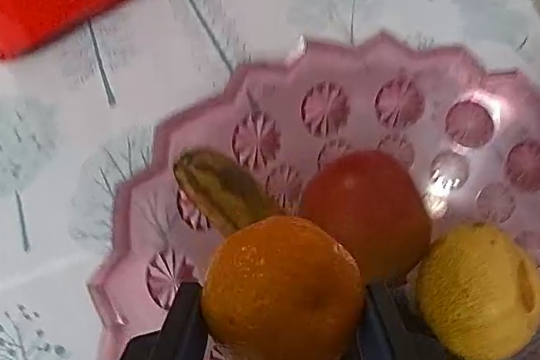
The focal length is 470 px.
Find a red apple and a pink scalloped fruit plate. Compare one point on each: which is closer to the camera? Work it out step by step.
Red apple: pixel (367, 214), depth ≈ 21.1 cm
Pink scalloped fruit plate: pixel (433, 87), depth ≈ 25.6 cm
Compare the depths: 21.1 < 25.6
Closer: red apple
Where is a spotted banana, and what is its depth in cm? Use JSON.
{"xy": [229, 191], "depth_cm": 20.7}
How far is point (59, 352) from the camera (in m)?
0.236
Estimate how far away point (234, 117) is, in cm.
24.0
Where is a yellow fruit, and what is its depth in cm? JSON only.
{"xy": [483, 295], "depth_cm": 18.6}
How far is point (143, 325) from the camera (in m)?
0.192
